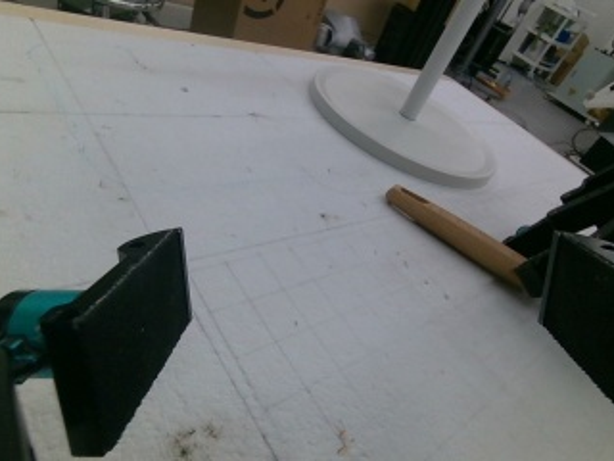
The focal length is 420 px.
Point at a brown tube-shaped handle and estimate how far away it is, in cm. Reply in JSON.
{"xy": [469, 241], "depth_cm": 28.7}
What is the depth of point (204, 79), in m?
0.345
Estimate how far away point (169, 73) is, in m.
0.329
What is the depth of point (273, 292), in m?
0.202
